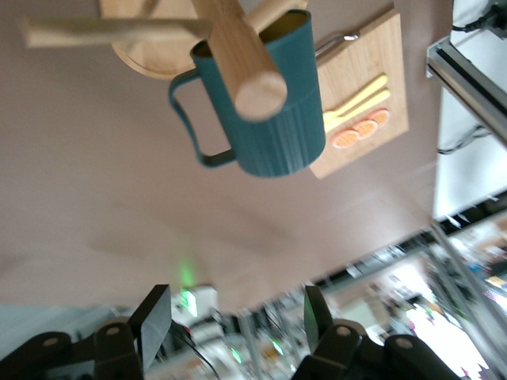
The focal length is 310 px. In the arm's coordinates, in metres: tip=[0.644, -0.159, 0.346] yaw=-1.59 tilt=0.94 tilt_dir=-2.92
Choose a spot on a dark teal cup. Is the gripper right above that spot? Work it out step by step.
Dark teal cup: pixel (275, 146)
Spot straight below the gripper: (146, 5)
Offset right in the picture ≈ 0.052 m
Offset up in the picture ≈ 0.026 m, ignoring height (the point only appears below the landing spot because of the viewpoint)
Picture right, in the arm's axes = (cos(yaw), sin(yaw)) = (cos(-1.59), sin(-1.59)) = (-0.019, -1.000)
Picture up, in the arm's axes = (-sin(yaw), cos(yaw)) = (1.000, -0.019)
Move = offset right × picture right + offset up × picture up = 0.052 × (-0.019, -1.000) + 0.026 × (1.000, -0.019) = (0.025, -0.052) m
Goal = tip + move = (0.644, -0.159) + (0.025, -0.052) = (0.669, -0.211) m
Length of the move = √(0.025² + (-0.052)²) = 0.058 m
Lined up (within 0.02 m)? 0.058 ≥ 0.02, so no
